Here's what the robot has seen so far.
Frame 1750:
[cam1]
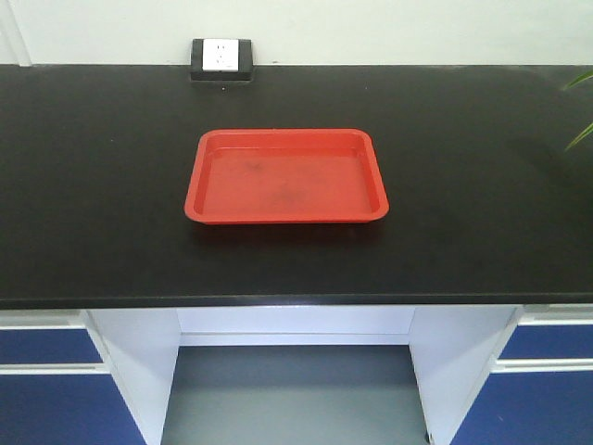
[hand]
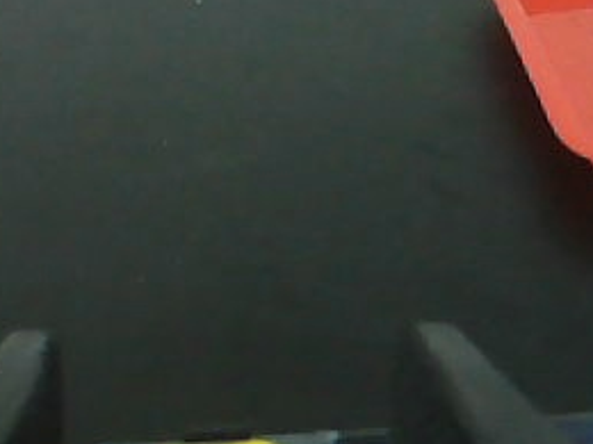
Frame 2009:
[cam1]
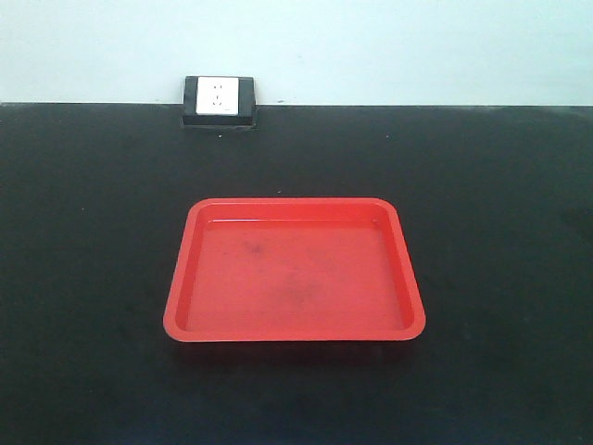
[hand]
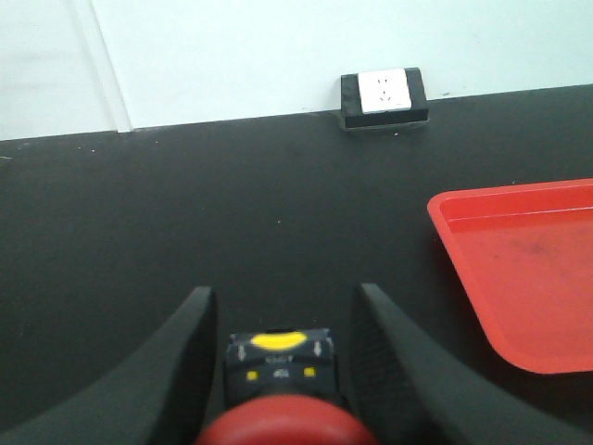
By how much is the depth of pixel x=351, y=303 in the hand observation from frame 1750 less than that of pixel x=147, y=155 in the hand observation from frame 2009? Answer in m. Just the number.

0.290

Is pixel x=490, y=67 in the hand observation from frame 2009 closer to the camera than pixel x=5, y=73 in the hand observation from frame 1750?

no

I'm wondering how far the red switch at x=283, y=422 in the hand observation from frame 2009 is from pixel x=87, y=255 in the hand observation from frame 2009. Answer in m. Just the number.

0.581

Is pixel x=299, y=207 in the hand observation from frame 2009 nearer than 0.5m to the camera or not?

no

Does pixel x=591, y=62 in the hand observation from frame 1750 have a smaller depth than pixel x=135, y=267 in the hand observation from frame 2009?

no

